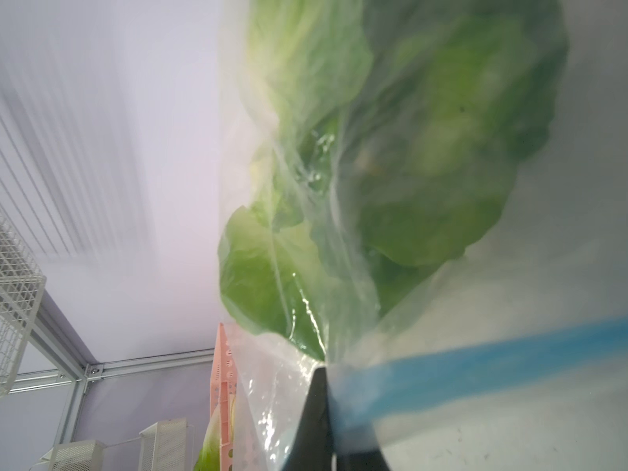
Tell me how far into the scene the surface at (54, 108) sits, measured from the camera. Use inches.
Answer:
11 inches
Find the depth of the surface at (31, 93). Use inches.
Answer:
11 inches
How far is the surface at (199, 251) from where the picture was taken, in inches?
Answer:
20 inches
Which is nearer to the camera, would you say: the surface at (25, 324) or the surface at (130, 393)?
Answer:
the surface at (25, 324)
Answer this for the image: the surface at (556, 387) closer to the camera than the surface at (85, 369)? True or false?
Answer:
true
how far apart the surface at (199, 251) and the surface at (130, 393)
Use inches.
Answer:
22 inches
